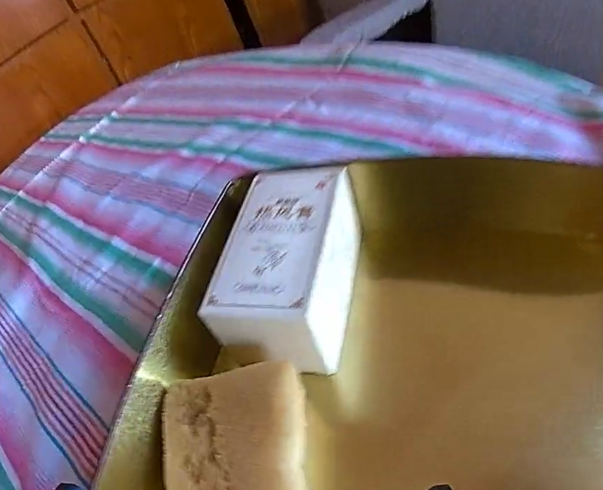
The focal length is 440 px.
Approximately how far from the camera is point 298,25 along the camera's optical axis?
121.8cm

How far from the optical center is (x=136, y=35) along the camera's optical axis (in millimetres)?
852

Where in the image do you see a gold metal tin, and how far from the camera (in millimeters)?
[536, 407], 164 millimeters

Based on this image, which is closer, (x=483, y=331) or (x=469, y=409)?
(x=469, y=409)

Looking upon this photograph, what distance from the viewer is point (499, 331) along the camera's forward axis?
19.5cm

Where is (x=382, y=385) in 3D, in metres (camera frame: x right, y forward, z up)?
(0.039, 0.191, -0.063)

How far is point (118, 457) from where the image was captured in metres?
0.145

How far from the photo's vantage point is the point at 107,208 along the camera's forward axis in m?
0.390

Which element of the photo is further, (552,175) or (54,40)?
(54,40)

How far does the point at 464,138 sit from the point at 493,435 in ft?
0.753

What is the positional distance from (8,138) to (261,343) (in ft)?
2.524

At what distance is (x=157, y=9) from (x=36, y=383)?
3.003 ft

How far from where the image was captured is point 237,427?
0.512ft

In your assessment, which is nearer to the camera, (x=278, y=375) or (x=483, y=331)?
(x=278, y=375)

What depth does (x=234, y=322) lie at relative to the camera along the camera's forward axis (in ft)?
0.592

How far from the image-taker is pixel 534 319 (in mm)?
195

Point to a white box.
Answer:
[290,265]

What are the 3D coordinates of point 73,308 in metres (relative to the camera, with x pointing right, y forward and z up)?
(-0.174, 0.298, -0.041)

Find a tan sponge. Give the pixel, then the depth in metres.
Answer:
[234,449], 0.151 metres

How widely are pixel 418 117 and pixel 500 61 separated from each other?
137 mm
